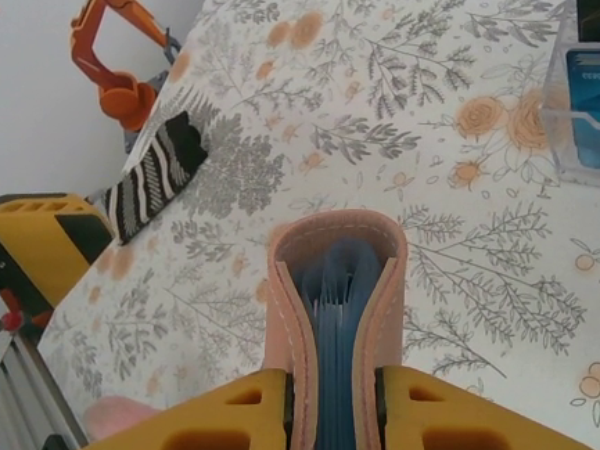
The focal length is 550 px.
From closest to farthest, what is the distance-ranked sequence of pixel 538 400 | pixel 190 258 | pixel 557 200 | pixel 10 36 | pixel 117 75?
pixel 538 400 → pixel 557 200 → pixel 190 258 → pixel 10 36 → pixel 117 75

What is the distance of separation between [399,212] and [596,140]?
131 mm

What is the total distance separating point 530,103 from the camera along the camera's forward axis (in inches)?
12.18

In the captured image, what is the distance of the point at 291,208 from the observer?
0.43m

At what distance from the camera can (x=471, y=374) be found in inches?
11.24

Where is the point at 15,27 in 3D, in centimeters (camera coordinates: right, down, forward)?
(-32.5, -22.7, 63.0)

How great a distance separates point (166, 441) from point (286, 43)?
482 mm

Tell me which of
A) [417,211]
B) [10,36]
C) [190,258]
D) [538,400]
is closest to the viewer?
[538,400]

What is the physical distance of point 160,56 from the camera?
0.74 metres

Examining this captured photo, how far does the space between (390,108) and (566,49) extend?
0.15 m

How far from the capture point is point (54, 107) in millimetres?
679

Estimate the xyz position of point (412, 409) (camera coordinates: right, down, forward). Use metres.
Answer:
(0.015, 0.025, 0.075)

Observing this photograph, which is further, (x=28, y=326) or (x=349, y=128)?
(x=28, y=326)

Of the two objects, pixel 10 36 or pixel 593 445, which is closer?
pixel 593 445

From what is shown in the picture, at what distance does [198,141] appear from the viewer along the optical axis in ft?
1.82

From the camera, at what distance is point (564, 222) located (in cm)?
27.5

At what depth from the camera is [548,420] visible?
253mm

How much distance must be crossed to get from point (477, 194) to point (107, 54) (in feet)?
1.82

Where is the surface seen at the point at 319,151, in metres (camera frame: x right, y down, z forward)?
(0.016, -0.058, 0.428)

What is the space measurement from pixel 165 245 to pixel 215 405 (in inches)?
18.82

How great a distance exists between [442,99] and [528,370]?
18.1 cm

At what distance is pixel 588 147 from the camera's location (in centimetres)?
25.9

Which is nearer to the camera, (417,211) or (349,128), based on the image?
(417,211)
